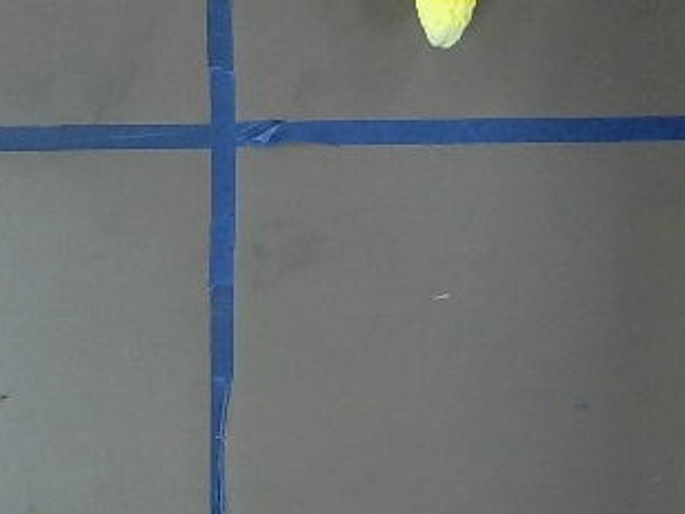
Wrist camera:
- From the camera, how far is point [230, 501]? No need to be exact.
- It's about 45 cm away.
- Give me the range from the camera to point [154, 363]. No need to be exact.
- Around 43 cm.
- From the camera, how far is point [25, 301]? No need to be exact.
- Roughly 42 cm from the viewpoint.
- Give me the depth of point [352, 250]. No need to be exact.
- Point [352, 250] sits about 43 cm away.
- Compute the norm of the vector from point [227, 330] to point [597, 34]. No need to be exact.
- Just about 19 cm.
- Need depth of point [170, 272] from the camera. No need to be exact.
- I'd estimate 43 cm.
